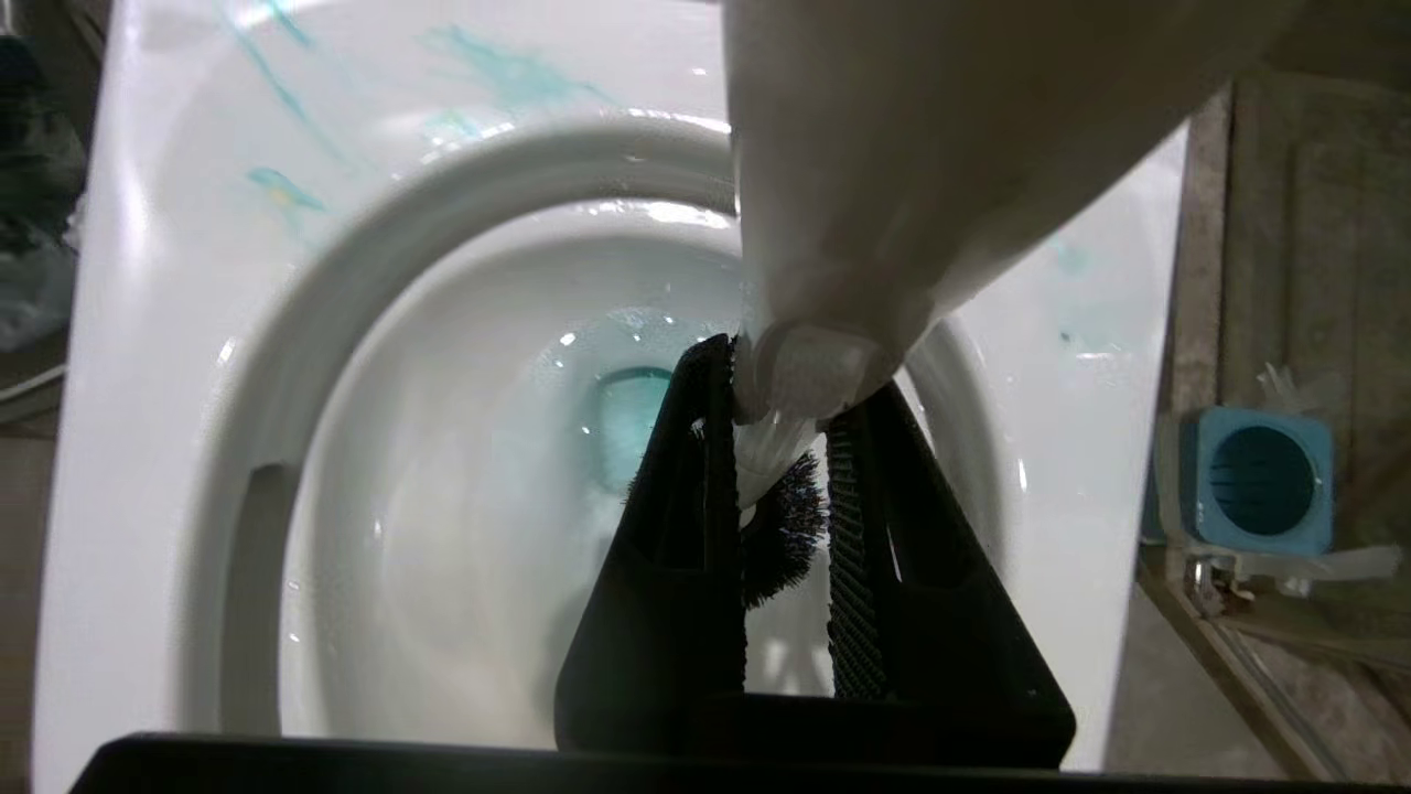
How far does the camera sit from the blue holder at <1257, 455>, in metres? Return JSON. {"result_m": 0.517}
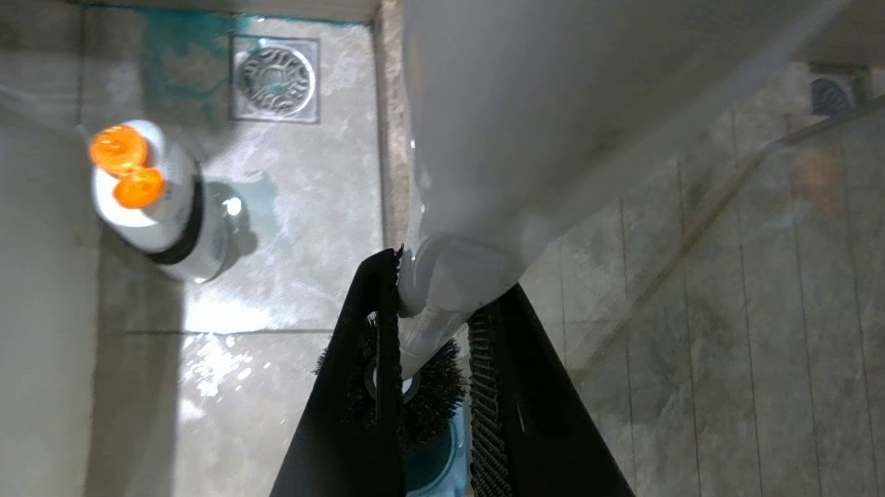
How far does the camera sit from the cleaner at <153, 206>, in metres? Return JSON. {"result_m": 0.334}
